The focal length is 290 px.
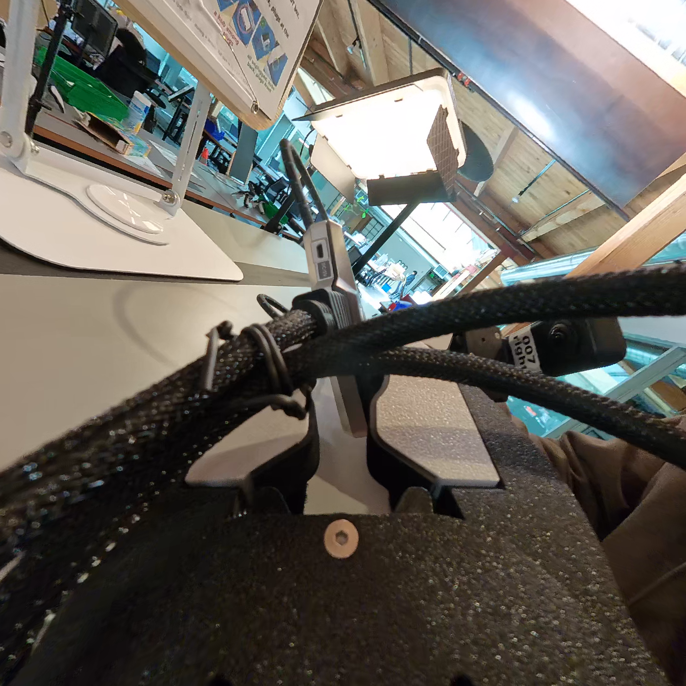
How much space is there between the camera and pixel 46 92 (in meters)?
1.303

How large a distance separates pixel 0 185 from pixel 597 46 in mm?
2654

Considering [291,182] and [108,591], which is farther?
[291,182]

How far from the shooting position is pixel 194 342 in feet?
0.731

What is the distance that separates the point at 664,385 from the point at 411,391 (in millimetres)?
5419

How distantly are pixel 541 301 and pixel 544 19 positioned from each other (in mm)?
2689

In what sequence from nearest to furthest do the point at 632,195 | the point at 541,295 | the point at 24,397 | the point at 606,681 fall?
the point at 606,681
the point at 541,295
the point at 24,397
the point at 632,195

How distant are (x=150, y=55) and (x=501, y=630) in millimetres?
6661

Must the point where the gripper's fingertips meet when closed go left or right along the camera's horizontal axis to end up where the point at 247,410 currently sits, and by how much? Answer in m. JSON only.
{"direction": "left", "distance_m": 0.020}

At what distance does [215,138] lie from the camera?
444.9cm

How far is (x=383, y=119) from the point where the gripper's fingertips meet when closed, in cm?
56.0

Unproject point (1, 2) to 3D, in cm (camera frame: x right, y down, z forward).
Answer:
(-131.8, -131.4, 111.2)

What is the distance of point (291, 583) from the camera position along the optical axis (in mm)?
44

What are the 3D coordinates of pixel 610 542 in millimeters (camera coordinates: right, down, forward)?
(309, 231, 333)

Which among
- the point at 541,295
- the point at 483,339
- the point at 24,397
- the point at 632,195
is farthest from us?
the point at 632,195

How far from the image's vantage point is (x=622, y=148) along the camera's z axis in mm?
1628

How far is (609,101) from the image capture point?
1.620 m

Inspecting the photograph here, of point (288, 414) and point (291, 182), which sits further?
point (291, 182)

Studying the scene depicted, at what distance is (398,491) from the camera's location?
2.89 inches

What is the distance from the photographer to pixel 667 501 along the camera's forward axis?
0.312 metres

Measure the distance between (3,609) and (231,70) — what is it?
16.28 inches

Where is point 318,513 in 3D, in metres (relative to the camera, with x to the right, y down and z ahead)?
(-0.016, 0.112, 0.189)

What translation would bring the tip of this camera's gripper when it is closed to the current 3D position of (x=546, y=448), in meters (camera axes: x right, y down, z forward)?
(0.283, 0.156, 0.256)

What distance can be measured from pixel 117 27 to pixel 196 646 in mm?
4021

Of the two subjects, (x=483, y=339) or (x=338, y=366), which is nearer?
(x=338, y=366)

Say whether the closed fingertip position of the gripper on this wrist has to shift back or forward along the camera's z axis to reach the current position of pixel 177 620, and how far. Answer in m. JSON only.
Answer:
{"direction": "back", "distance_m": 0.103}

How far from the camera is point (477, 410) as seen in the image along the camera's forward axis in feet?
0.261
